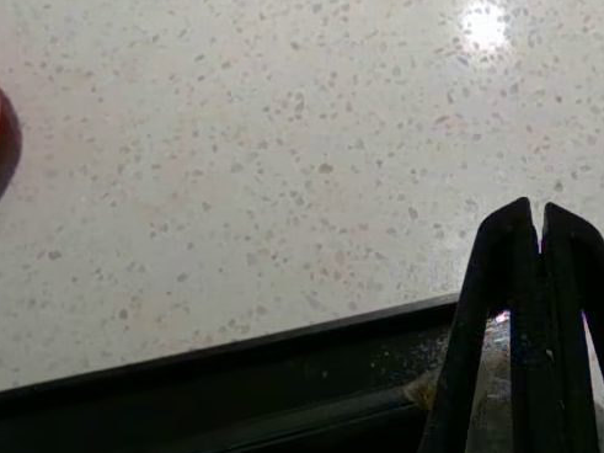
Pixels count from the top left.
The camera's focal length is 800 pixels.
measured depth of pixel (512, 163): 31.9 centimeters
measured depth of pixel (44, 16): 39.9 centimeters
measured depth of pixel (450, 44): 34.4 centimeters
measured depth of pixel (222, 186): 34.8 centimeters
